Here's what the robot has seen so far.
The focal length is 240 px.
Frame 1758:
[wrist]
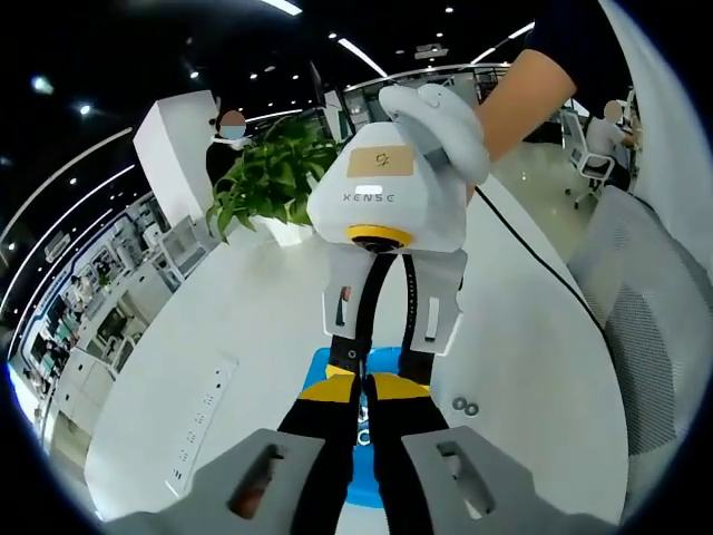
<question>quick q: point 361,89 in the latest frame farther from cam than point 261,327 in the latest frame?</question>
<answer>yes</answer>
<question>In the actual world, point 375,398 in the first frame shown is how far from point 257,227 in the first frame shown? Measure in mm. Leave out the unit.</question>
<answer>986</answer>
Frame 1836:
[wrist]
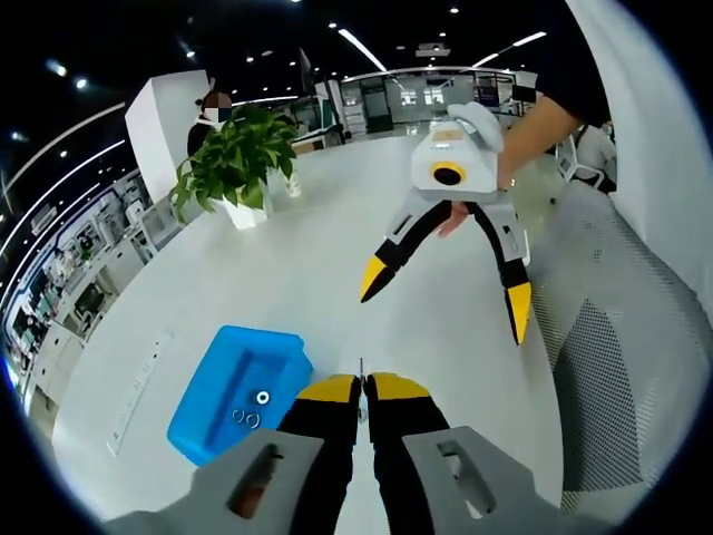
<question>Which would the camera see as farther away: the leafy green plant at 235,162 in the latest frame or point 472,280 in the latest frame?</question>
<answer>leafy green plant at 235,162 in the latest frame</answer>
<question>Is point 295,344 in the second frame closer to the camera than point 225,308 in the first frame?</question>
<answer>yes</answer>
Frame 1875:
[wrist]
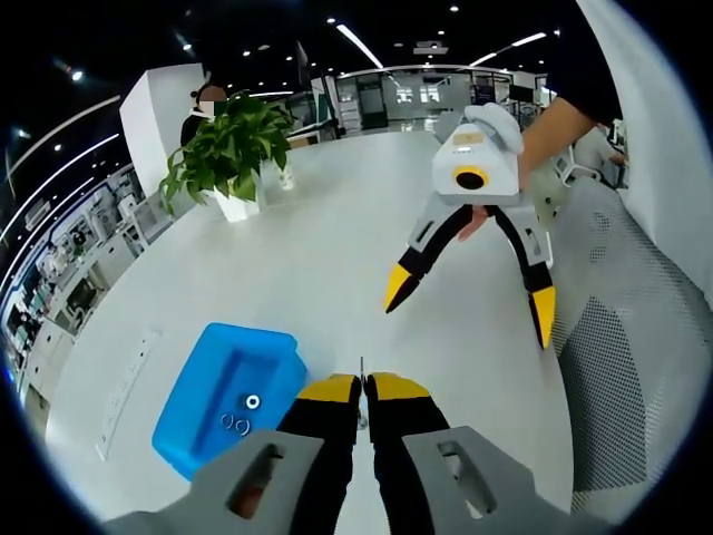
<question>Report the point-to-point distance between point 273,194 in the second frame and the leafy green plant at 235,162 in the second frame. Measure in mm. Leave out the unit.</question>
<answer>436</answer>
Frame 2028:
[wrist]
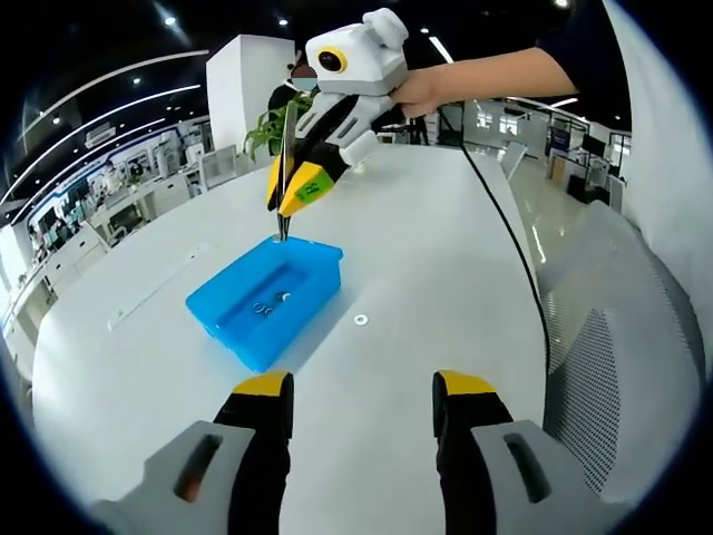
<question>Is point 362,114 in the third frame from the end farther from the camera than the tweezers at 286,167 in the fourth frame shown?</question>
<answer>yes</answer>
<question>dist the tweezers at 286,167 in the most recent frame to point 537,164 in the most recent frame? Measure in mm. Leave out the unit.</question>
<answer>6546</answer>
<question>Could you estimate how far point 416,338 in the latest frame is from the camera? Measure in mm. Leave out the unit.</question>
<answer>231</answer>
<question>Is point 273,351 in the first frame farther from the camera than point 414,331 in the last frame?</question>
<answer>yes</answer>
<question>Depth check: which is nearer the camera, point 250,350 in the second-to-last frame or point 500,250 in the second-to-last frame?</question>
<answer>point 250,350 in the second-to-last frame</answer>
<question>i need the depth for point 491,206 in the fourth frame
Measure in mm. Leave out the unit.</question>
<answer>522</answer>
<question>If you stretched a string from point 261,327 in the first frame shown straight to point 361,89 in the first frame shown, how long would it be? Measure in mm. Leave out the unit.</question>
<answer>6230</answer>
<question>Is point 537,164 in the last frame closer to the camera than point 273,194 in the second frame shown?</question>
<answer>no</answer>
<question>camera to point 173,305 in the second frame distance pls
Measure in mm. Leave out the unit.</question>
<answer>394</answer>
